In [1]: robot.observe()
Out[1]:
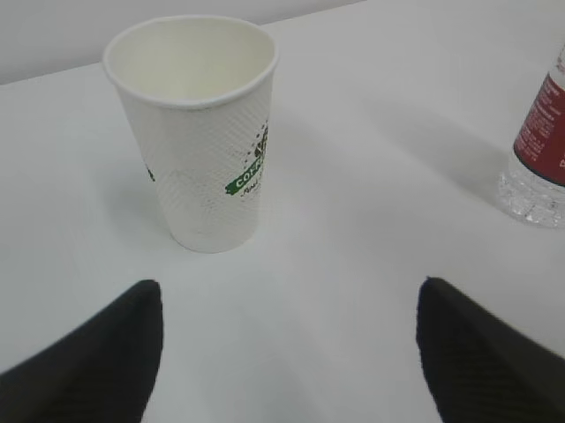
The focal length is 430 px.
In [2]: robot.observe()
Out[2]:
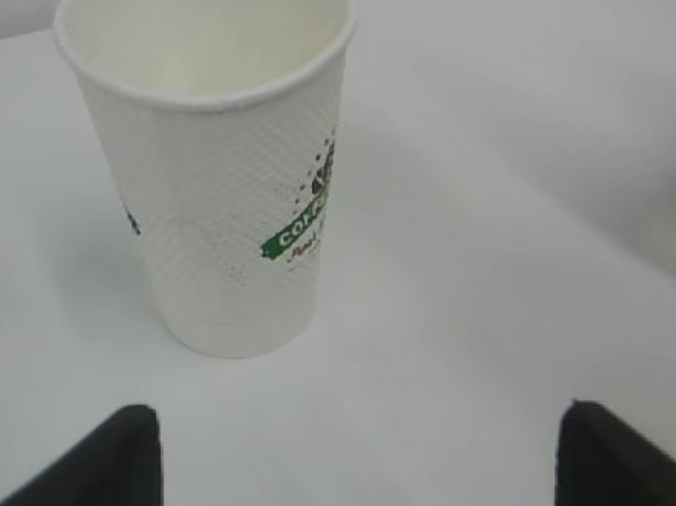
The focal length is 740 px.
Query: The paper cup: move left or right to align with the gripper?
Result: right
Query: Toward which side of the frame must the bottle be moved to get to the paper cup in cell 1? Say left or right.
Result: left
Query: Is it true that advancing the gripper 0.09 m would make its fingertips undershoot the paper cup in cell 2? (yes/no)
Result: yes
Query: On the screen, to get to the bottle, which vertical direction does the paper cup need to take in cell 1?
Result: down
